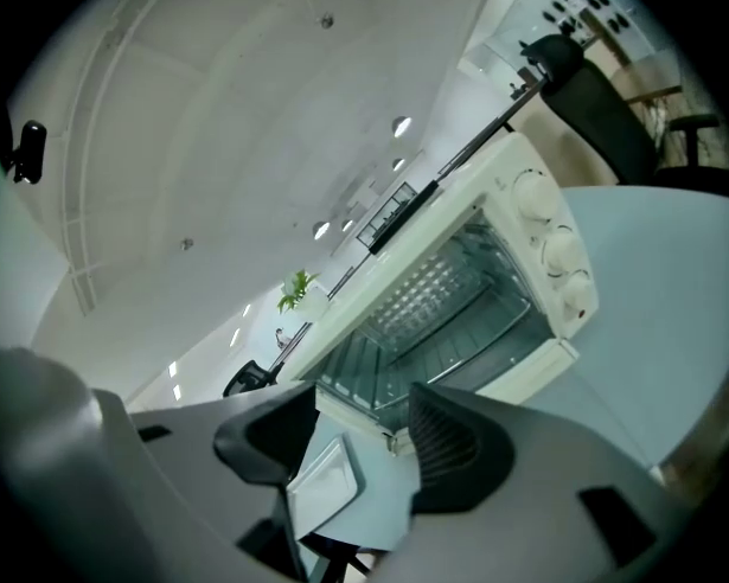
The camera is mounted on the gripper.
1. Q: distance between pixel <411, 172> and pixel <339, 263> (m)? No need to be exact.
4.5 meters
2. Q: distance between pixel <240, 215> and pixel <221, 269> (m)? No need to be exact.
1.2 meters
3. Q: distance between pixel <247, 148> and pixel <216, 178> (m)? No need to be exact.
0.7 meters
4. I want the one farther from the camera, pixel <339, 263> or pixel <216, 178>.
Pixel <339, 263>
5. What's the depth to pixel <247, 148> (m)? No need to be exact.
2.1 meters
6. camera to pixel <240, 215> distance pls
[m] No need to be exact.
3.0 meters
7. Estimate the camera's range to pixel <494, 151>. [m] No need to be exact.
0.1 meters
